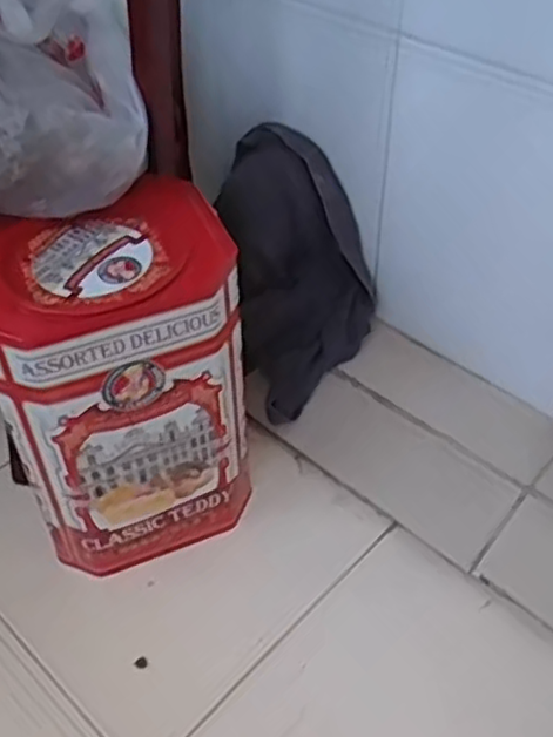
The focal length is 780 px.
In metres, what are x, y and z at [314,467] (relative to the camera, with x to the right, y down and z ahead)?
(0.034, 0.091, 0.713)

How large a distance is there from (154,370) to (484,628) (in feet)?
1.07

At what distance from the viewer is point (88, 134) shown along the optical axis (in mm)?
501

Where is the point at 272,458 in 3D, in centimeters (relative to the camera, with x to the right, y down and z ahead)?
(-0.3, 8.3, 72.4)

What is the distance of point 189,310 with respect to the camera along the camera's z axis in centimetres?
48.6

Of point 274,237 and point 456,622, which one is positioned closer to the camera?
point 456,622

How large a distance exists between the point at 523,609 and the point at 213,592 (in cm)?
24.5

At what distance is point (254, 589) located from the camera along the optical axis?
63.9 cm

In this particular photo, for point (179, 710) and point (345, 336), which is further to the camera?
point (345, 336)

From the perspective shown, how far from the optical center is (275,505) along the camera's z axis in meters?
0.70

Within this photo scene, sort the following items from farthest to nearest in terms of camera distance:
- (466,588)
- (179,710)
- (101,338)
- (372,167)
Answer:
(372,167) → (466,588) → (179,710) → (101,338)

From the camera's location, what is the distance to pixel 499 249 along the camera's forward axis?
2.151 feet

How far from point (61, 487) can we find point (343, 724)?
261 mm

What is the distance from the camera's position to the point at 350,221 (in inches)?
28.87

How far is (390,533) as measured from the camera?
669 millimetres

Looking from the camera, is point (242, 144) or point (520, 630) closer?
point (520, 630)

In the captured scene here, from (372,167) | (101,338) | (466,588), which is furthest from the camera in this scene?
(372,167)

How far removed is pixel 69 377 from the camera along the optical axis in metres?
0.48

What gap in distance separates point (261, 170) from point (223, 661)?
41.2 centimetres

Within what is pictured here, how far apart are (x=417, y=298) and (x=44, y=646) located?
44.4 cm

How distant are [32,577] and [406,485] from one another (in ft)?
1.06

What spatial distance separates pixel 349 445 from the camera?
2.295 feet

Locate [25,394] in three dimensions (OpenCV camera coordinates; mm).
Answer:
(-158, 17, 488)
